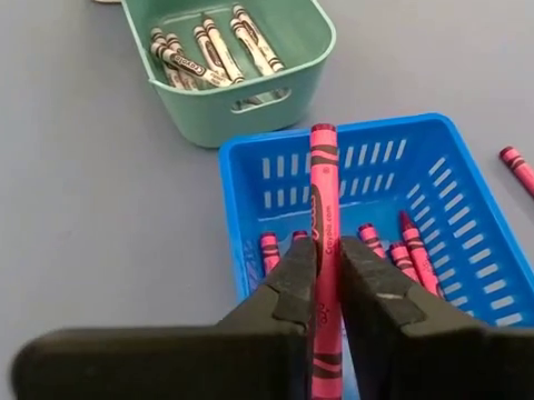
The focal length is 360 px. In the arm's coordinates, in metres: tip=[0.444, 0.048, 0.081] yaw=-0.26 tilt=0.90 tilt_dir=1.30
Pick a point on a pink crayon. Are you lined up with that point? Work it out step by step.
Pink crayon: pixel (323, 195)
Going straight down, the gripper lands at: (309, 321)
Error right in the picture ~ -0.003 m
Error up in the picture ~ 0.014 m
Picture right, in the arm's axes = (cos(yaw), sin(yaw)) = (cos(-0.26), sin(-0.26)) = (0.966, -0.257)
Picture up, in the arm's axes = (-sin(yaw), cos(yaw)) = (0.257, 0.966)
Move = error right * picture right + error up * picture up = -0.003 * (0.966, -0.257) + 0.014 * (0.257, 0.966) = (0.001, 0.014) m
Target = tip + move = (0.444, 0.048) + (0.001, 0.014) = (0.445, 0.062) m
Length of the move = sqrt(0.001**2 + 0.014**2) = 0.014 m
Lined up (within 0.02 m)? 0.014 < 0.02, so yes
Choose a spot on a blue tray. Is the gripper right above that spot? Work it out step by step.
Blue tray: pixel (472, 240)
Going straight down, the gripper lands at: (309, 321)
Error right in the picture ~ 0.072 m
Error up in the picture ~ 0.028 m
Picture right, in the arm's axes = (cos(yaw), sin(yaw)) = (cos(-0.26), sin(-0.26)) = (0.966, -0.257)
Picture up, in the arm's axes = (-sin(yaw), cos(yaw)) = (0.257, 0.966)
Move = error right * picture right + error up * picture up = 0.072 * (0.966, -0.257) + 0.028 * (0.257, 0.966) = (0.077, 0.009) m
Target = tip + move = (0.444, 0.048) + (0.077, 0.009) = (0.521, 0.057) m
Length of the move = sqrt(0.077**2 + 0.009**2) = 0.078 m
Lined up (within 0.02 m)? 0.078 >= 0.02, so no
